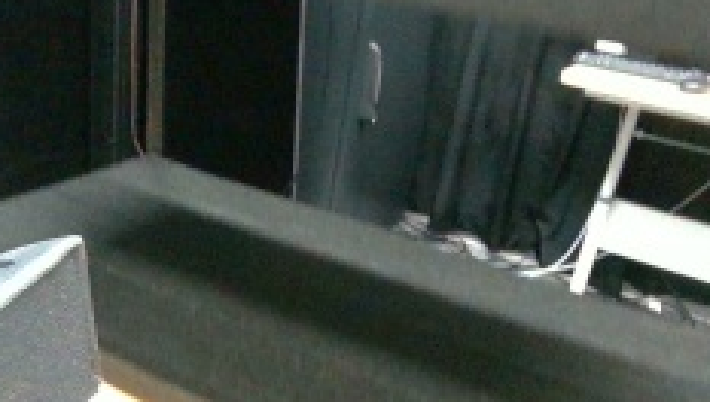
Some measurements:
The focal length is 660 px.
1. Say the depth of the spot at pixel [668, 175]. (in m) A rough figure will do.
1.8
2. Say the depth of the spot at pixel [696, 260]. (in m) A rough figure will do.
1.5
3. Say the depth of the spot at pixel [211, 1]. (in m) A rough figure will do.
1.3
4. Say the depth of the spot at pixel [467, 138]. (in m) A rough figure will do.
2.1
